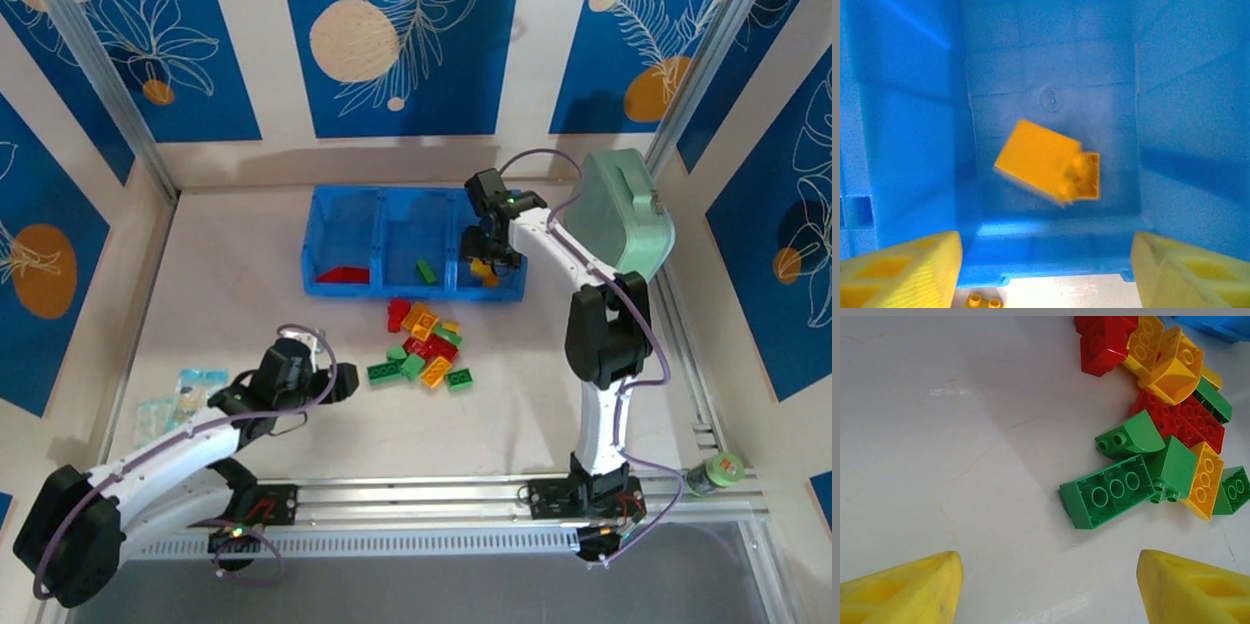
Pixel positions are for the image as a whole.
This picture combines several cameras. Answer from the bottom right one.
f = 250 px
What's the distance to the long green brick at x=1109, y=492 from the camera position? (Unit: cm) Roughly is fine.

roughly 16 centimetres

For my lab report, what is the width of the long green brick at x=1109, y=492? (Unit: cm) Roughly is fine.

roughly 3 centimetres

